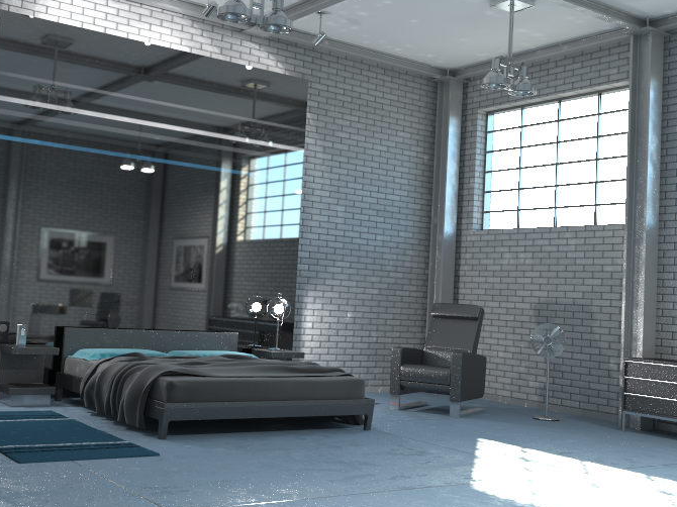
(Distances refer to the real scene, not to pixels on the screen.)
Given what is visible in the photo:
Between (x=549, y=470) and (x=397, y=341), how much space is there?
4856 millimetres

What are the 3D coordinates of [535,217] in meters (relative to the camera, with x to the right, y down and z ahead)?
(2.28, -0.42, 10.46)

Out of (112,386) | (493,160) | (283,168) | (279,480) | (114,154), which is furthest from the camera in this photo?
(493,160)

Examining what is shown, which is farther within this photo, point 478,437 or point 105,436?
point 478,437

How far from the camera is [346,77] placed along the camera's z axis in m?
10.5

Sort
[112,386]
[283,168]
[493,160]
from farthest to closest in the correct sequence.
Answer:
1. [493,160]
2. [283,168]
3. [112,386]

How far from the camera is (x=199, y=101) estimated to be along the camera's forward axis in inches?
360

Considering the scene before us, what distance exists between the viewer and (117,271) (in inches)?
339

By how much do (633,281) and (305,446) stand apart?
4102 mm

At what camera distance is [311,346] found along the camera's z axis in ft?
33.3

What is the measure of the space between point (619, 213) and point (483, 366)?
7.15 ft

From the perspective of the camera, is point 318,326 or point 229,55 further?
point 318,326

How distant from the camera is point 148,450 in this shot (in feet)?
19.0

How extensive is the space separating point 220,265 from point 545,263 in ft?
11.8

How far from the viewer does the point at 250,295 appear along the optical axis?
374 inches

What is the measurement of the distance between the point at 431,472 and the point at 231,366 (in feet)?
7.31

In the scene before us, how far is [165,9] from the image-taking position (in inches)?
358

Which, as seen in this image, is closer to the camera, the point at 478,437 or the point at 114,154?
the point at 478,437

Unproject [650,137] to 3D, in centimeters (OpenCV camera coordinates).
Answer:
(302, -112, 875)

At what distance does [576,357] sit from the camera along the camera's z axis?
9.60m

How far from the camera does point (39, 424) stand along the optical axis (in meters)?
6.61

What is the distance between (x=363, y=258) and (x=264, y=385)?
393 cm

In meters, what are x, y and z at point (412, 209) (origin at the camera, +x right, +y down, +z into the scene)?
(0.91, -0.54, 11.07)
